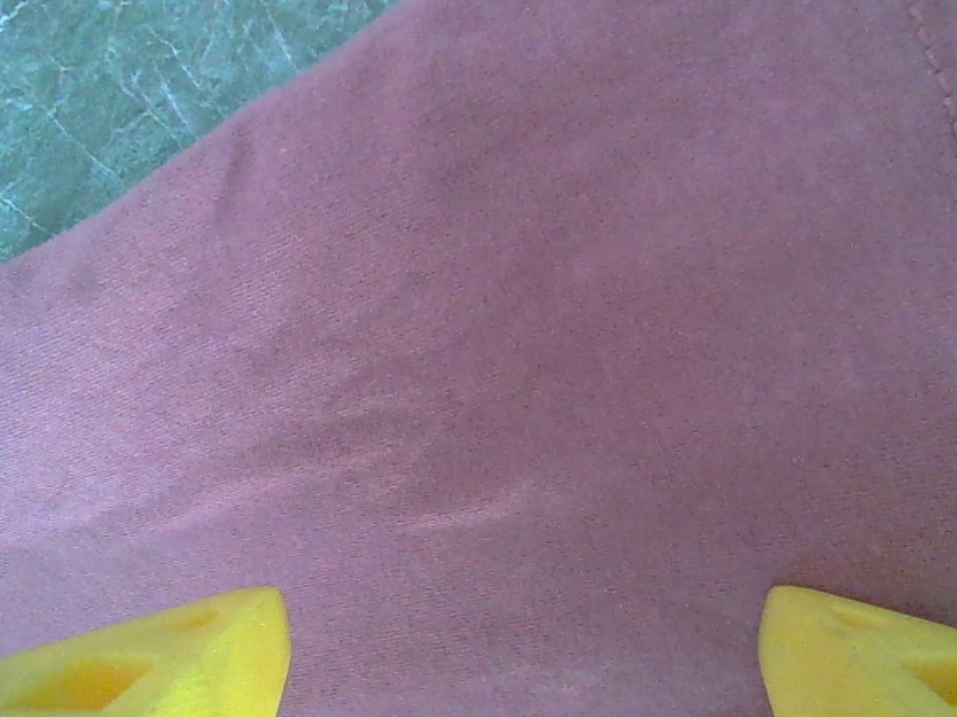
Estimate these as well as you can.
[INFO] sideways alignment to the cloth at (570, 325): 7 mm right
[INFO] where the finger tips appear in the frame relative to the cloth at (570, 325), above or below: below
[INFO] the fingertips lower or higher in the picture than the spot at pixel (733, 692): higher
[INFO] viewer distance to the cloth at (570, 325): 97 mm
